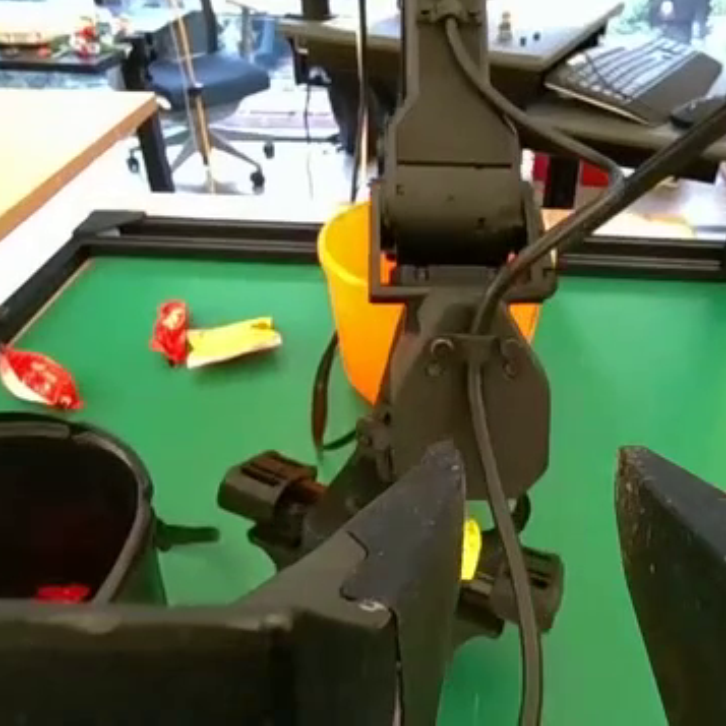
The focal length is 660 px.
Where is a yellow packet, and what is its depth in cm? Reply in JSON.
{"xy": [220, 342], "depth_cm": 57.3}
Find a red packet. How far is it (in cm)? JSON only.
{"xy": [35, 379], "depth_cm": 52.6}
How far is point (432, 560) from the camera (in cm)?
7.6
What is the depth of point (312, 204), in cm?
82.1
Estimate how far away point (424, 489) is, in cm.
8.8
